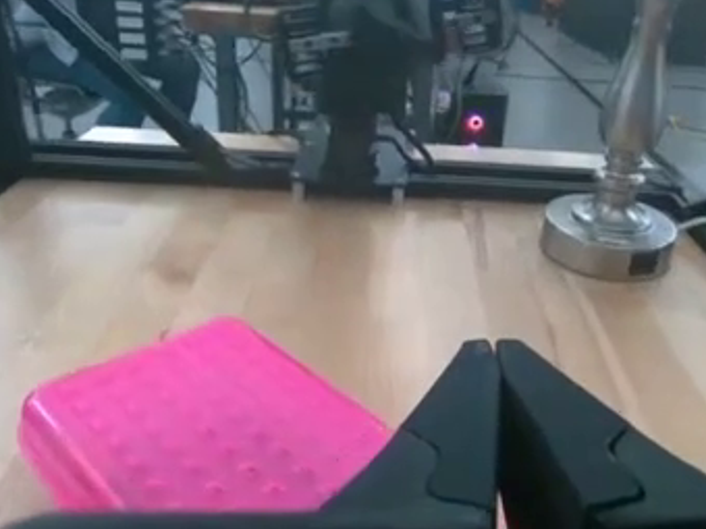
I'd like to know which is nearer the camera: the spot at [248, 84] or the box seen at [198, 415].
That would be the box seen at [198, 415].
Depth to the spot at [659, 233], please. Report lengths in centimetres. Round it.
The spot at [659, 233] sits about 60 cm away.
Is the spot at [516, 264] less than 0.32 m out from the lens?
no
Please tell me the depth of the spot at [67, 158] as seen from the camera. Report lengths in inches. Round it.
About 30 in from the camera.
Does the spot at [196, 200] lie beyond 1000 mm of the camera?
no
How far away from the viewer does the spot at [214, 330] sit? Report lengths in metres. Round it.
Looks like 0.40 m.
